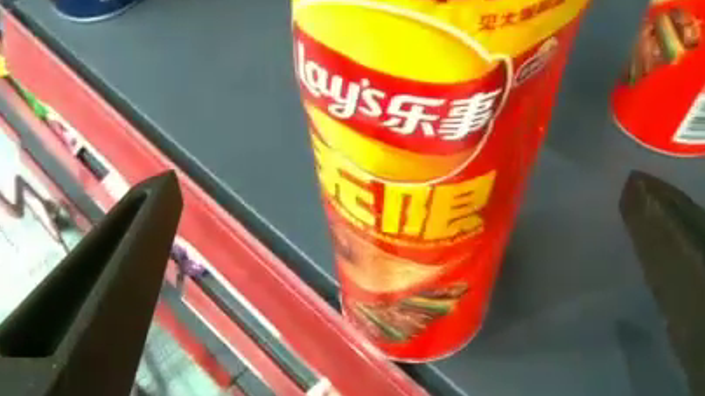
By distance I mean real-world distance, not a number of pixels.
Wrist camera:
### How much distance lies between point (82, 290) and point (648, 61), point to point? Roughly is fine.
11 inches

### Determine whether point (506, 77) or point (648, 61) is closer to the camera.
Point (506, 77)

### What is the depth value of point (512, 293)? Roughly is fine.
10 inches

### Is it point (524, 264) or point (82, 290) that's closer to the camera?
Point (82, 290)

